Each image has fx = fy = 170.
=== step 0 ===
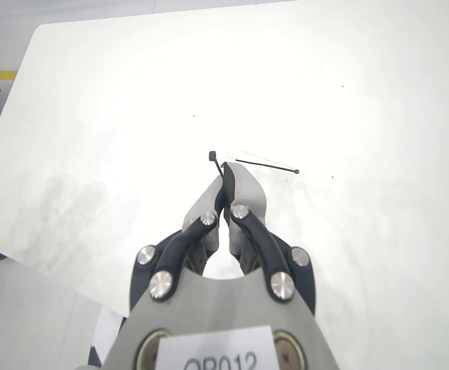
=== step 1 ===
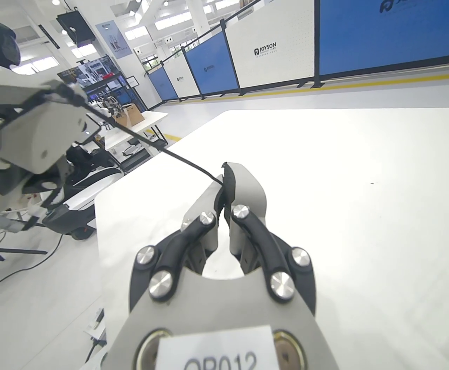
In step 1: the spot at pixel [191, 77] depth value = 3.368 m
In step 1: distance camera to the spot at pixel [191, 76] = 3.343 m
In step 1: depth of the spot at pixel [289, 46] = 2.003 m
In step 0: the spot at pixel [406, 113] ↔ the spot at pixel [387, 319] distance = 0.263 m
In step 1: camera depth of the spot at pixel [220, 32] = 2.424 m
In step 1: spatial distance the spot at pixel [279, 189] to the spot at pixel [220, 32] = 3.138 m
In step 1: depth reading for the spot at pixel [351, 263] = 0.161 m
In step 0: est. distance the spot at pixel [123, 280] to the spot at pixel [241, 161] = 0.290 m
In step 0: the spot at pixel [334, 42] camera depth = 0.241 m
